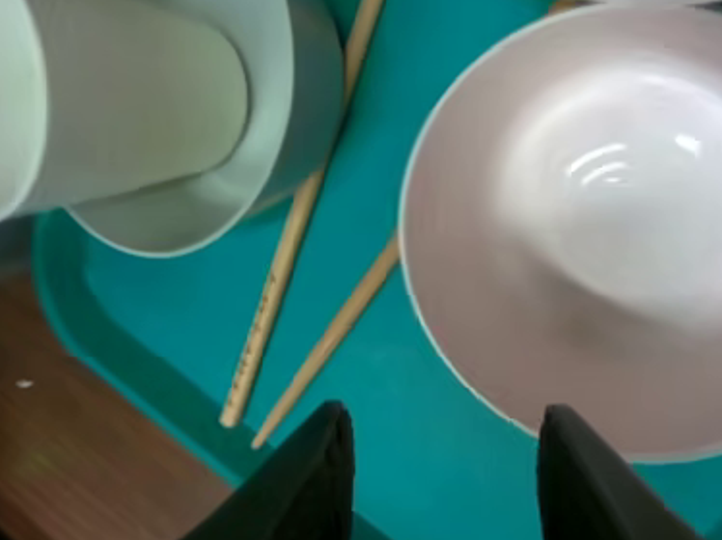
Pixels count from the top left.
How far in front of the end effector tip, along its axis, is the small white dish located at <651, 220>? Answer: 99 millimeters
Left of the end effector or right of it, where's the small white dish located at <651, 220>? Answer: Right
